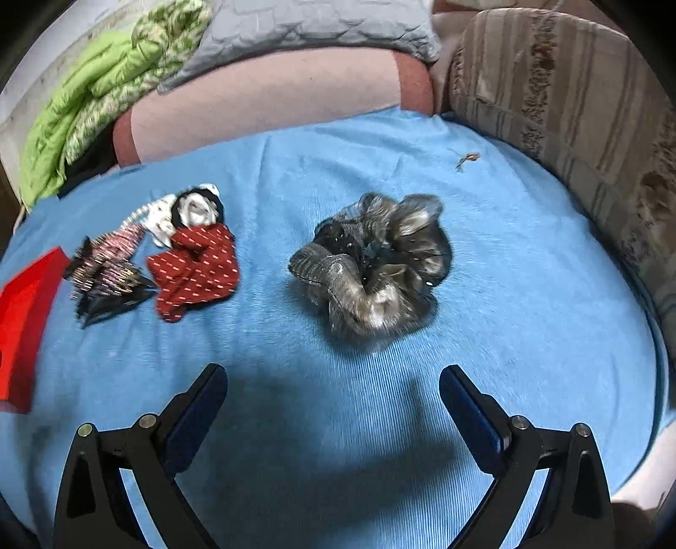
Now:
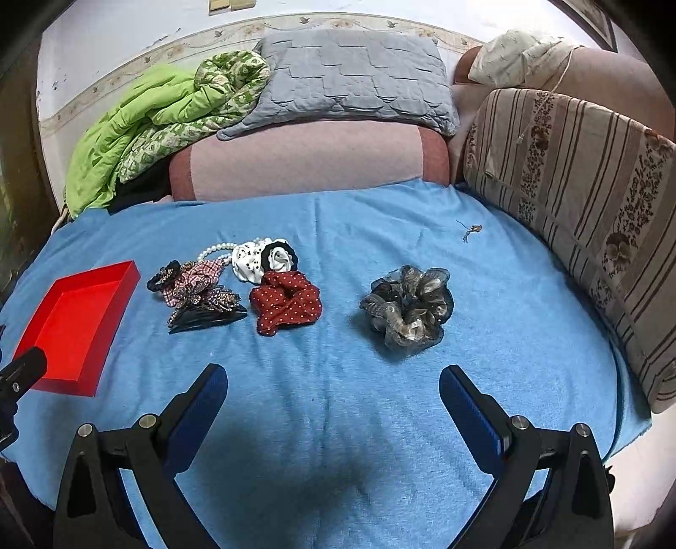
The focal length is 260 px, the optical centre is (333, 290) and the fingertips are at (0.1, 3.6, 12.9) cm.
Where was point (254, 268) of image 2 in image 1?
[166, 229]
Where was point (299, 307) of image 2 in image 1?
[202, 276]
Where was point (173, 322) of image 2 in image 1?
[81, 314]
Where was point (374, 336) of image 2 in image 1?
[321, 314]
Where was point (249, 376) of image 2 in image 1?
[150, 383]
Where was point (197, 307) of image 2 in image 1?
[92, 293]
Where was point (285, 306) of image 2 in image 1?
[184, 277]
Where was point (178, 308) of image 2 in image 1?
[79, 296]
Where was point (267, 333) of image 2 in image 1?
[169, 319]
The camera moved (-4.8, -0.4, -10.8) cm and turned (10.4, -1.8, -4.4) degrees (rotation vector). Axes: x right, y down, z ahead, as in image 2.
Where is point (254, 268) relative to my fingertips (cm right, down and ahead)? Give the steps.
Same point in image 1: (166, 229)
Lens distortion: too large to triangulate
Depth ≈ 32.9 cm
Right of the camera ≈ -10.4 cm
Down from the camera ≈ -2.9 cm
From the fingertips = (right, down, depth) - fingertips = (-10.4, -2.9, 32.9) - (0.1, 3.6, 12.9) = (-10.5, -6.5, 20.0) cm
Would the fingertips close on that exact spot? no
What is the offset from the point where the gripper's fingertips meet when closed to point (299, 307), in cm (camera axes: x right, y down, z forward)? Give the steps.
Same point in image 1: (202, 276)
Lens distortion: too large to triangulate
Depth ≈ 27.1 cm
Right of the camera = (x - centre x) · depth / focal length = (299 - 333) · 27.1 / 260 = -3.5 cm
Down from the camera = (y - centre y) · depth / focal length = (307 - 290) · 27.1 / 260 = 1.8 cm
From the fingertips = (right, down, depth) - fingertips = (-3.5, 1.8, 27.1) - (0.1, 3.6, 12.9) = (-3.6, -1.8, 14.2) cm
Would the fingertips close on that exact spot? no
